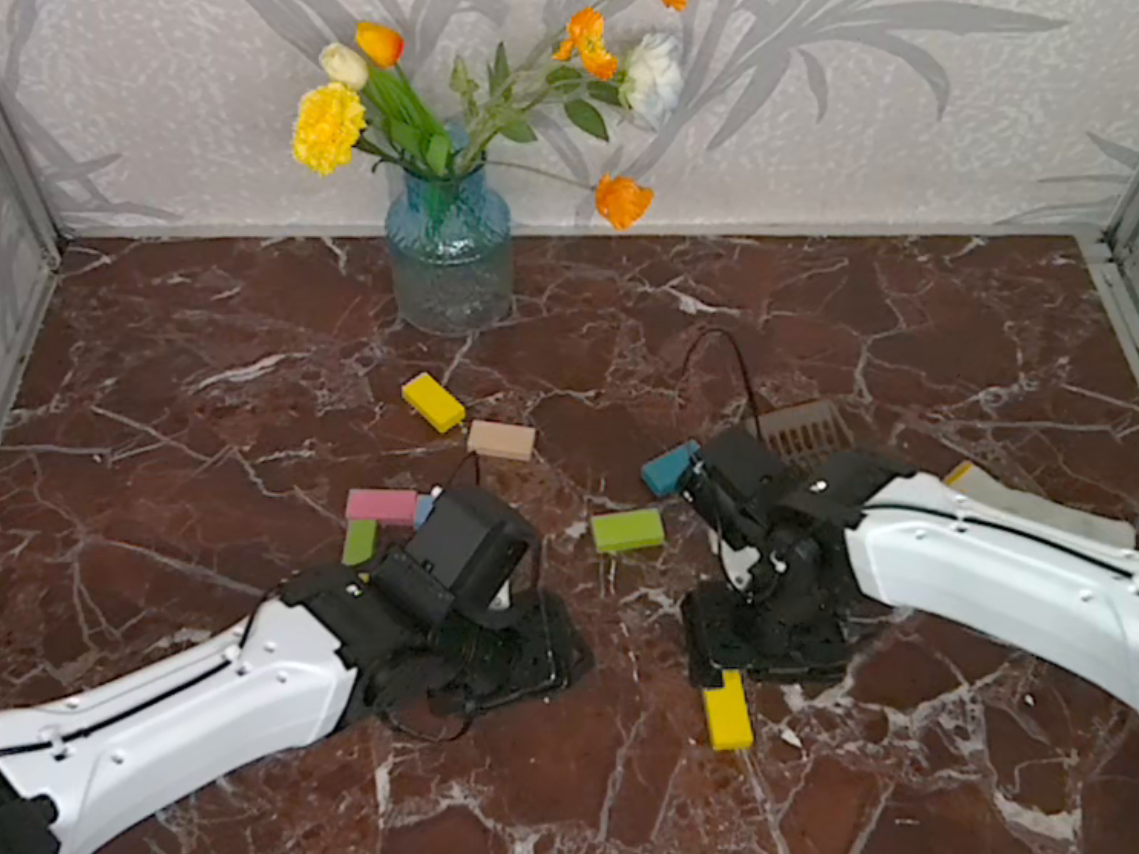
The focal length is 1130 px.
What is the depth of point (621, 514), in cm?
101.3
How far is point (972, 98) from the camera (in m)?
1.15
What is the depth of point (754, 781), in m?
0.87
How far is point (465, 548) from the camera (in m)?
0.66
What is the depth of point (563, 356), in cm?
114.2
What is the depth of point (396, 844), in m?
0.84
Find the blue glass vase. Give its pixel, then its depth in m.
(449, 241), 1.059 m
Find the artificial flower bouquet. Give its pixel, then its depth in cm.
(354, 111), 92.4 cm
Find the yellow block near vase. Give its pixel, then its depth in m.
(426, 394), 1.092 m
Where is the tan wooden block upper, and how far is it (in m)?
(492, 440), 1.059 m
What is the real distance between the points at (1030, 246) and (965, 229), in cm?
7.2
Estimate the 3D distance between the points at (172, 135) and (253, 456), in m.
0.36
